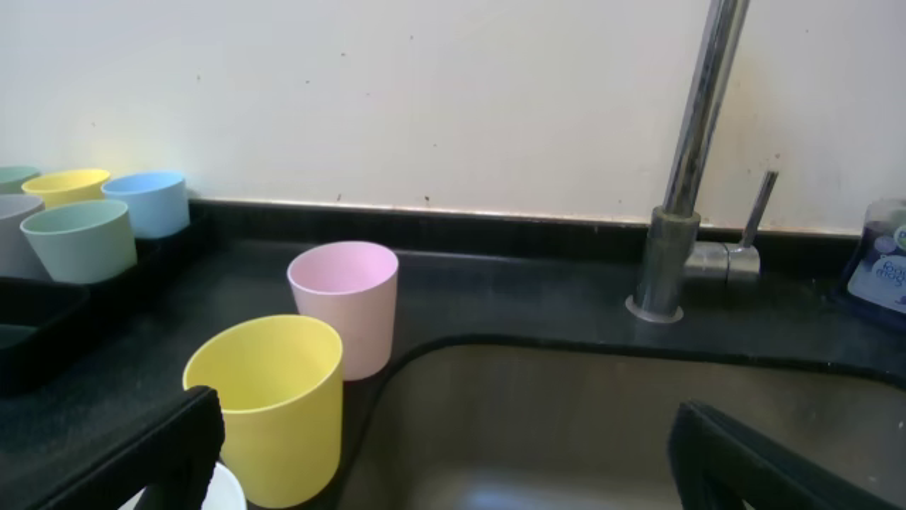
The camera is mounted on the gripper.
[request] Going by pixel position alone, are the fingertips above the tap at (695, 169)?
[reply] no
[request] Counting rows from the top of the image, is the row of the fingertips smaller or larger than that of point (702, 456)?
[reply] smaller
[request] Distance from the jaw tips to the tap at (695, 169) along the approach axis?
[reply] roughly 26.4 cm
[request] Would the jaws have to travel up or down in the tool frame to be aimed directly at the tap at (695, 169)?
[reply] down
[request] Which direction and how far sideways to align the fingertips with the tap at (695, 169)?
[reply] 17.7 cm right
